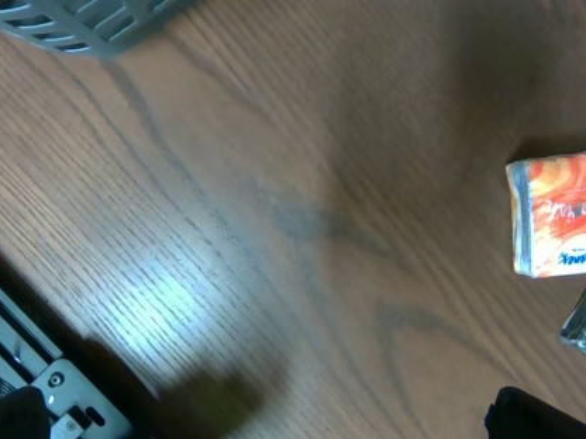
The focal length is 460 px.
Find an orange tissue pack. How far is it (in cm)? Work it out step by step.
Location: (559, 185)
Opposite edges: (556, 158), (566, 273)
Size in pixels = √((566 - 556)² + (273 - 158)²) = 115 px
Actual size ≈ 7.0 cm
Depth = focal length · actual size / size in pixels = 460 · 7.0 / 115 = 28.0 cm
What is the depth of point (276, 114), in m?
0.31
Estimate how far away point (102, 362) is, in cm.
32.4
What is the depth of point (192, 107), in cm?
30.9
